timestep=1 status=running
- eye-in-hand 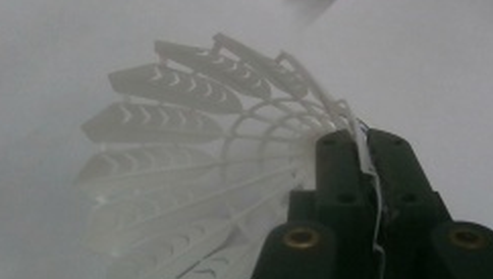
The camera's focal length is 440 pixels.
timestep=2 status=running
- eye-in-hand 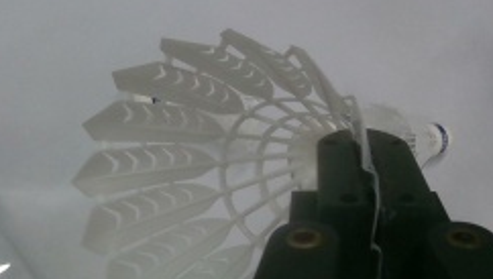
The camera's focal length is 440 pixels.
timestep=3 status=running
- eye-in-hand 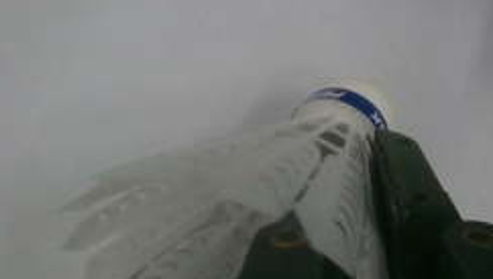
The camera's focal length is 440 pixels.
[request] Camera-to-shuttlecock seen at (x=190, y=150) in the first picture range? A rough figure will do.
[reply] 14 cm.
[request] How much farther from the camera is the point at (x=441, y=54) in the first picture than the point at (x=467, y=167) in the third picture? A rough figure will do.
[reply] 6 cm.
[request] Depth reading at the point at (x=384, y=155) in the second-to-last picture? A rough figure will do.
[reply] 10 cm.
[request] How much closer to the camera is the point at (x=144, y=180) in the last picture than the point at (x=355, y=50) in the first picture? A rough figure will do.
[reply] 10 cm.
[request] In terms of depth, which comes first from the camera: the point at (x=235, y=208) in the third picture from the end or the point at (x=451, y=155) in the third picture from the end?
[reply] The point at (x=235, y=208) in the third picture from the end.
